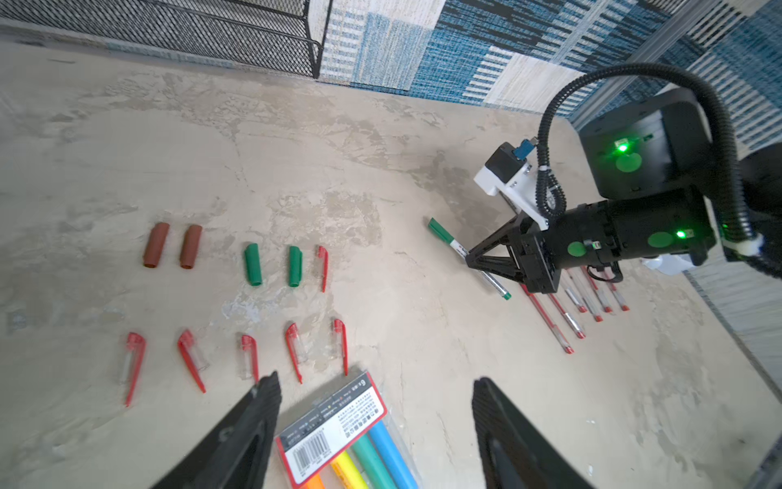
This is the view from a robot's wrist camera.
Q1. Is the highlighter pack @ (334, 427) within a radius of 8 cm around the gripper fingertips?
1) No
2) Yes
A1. 1) No

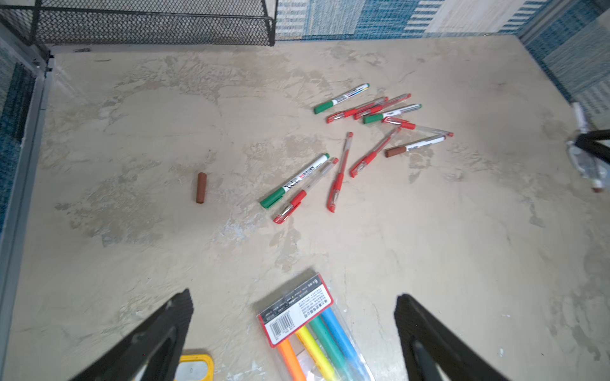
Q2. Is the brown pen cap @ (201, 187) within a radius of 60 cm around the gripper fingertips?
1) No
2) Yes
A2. 2) Yes

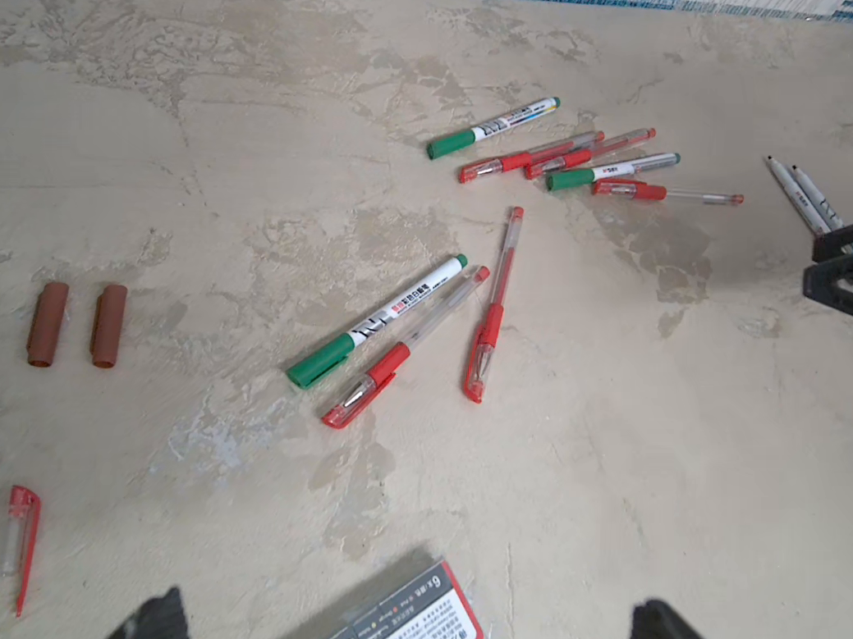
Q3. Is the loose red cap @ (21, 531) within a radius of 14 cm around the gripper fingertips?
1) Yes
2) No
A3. 2) No

